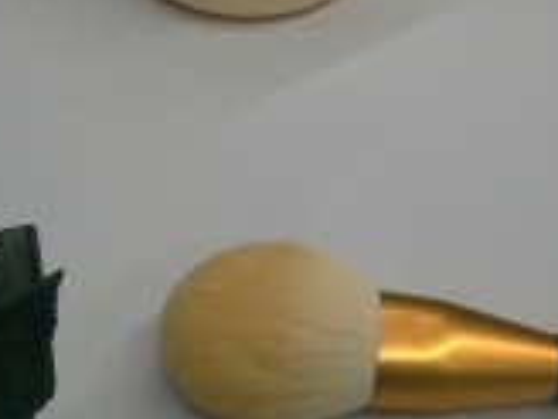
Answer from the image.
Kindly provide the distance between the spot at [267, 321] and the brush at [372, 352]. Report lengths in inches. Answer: About 1.0 inches.
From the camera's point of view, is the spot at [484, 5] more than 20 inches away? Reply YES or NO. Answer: NO.
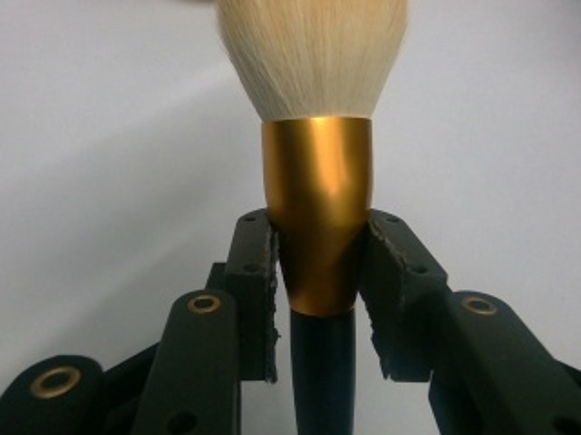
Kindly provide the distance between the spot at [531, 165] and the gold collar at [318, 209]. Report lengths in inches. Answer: About 8.4 inches.
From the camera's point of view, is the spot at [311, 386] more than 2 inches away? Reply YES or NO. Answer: YES.
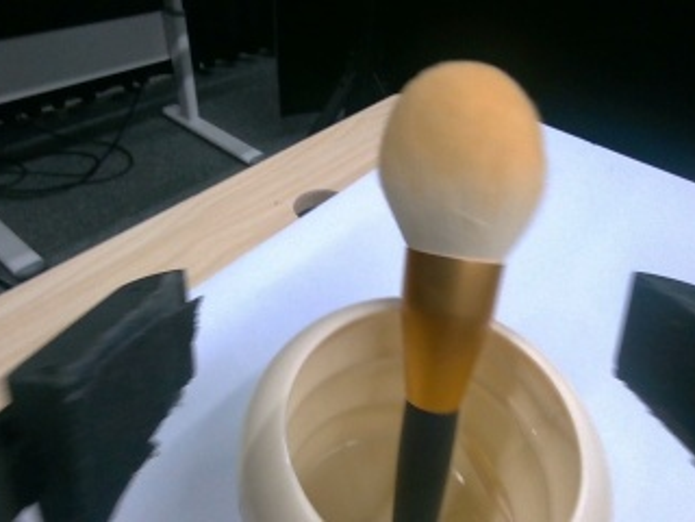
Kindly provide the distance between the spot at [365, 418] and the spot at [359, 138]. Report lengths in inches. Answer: About 13.7 inches.
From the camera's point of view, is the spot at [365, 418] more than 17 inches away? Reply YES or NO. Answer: NO.
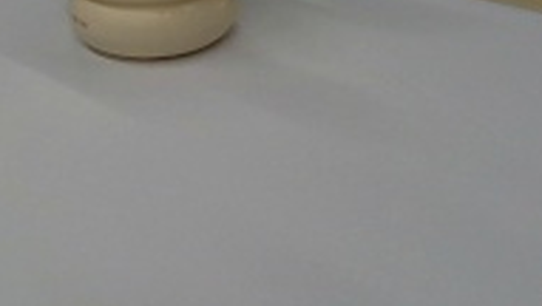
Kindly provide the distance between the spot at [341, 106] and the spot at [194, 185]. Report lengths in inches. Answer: About 3.8 inches.
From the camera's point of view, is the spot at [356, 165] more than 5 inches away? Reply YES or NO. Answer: YES.
